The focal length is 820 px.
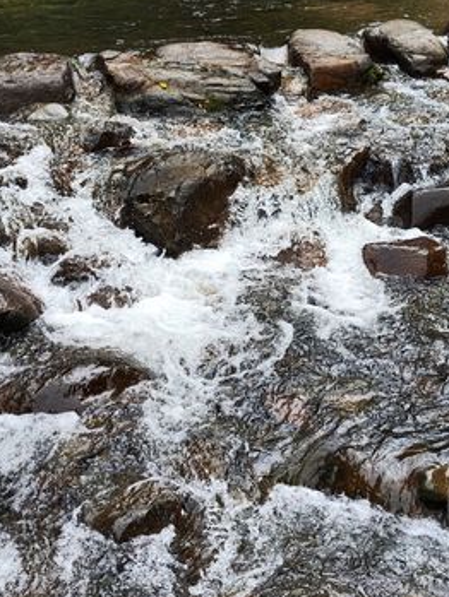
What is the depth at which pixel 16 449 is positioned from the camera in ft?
12.6

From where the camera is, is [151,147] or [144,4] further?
[144,4]

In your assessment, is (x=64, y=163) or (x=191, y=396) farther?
(x=64, y=163)

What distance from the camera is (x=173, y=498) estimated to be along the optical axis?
3.59 meters

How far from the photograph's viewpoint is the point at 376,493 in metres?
3.64

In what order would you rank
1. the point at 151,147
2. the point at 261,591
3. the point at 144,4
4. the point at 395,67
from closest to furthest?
the point at 261,591 → the point at 151,147 → the point at 395,67 → the point at 144,4

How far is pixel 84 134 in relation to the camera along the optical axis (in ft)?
20.1

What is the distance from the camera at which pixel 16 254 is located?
5038mm

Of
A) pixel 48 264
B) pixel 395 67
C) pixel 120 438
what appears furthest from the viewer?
pixel 395 67

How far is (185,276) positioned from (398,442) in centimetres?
173

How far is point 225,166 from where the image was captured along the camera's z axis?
18.2 ft

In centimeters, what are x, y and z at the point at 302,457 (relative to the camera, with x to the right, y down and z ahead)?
(35, 70, 382)

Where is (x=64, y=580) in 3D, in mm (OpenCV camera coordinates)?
(-624, 1076, 3271)

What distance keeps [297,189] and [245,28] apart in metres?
3.25

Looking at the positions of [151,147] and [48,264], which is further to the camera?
[151,147]

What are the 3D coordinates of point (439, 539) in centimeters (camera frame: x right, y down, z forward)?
(84, 94, 342)

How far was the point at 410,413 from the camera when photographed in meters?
4.01

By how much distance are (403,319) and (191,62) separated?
11.5 ft

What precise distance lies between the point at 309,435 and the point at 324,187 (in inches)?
90.3

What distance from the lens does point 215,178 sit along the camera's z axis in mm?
5434

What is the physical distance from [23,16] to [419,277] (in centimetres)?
556

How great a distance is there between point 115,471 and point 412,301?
2.03 metres

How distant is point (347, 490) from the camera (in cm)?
368
